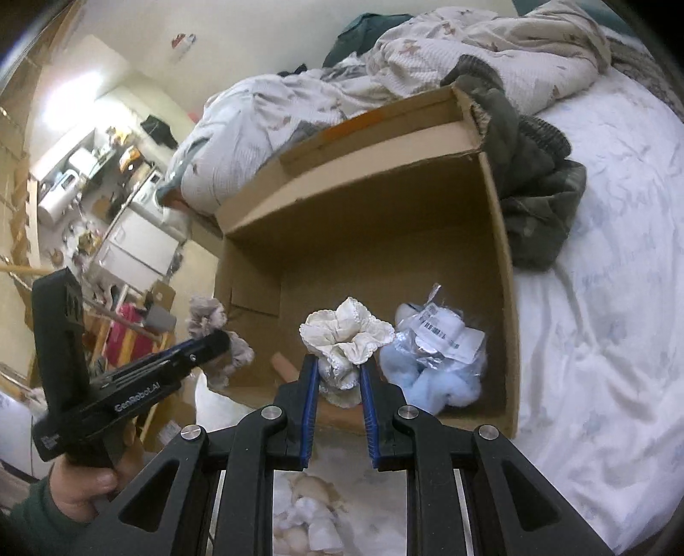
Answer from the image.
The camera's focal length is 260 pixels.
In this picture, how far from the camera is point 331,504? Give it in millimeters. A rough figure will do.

210 mm

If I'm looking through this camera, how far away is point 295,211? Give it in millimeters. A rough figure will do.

242 mm

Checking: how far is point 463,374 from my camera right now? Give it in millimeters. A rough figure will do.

163 mm

